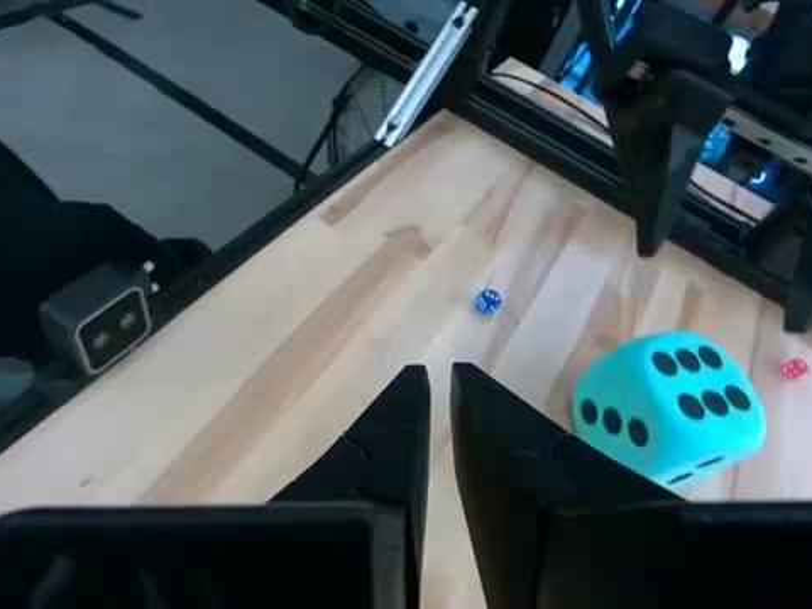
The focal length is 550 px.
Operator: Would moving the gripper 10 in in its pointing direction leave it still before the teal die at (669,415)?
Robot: nope
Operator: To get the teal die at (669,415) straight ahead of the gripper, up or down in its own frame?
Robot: Shift down.
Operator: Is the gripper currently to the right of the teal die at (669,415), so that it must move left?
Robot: nope
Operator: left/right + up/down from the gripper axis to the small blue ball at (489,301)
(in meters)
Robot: It's 0.058 m right and 0.093 m down.
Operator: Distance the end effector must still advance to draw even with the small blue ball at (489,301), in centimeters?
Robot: 29.8 cm along the approach axis.
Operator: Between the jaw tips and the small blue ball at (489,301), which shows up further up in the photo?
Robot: In the photo, the small blue ball at (489,301) appears further up.
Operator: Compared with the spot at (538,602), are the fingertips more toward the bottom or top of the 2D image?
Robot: The fingertips are nearer the top of the 2D image than the spot at (538,602).
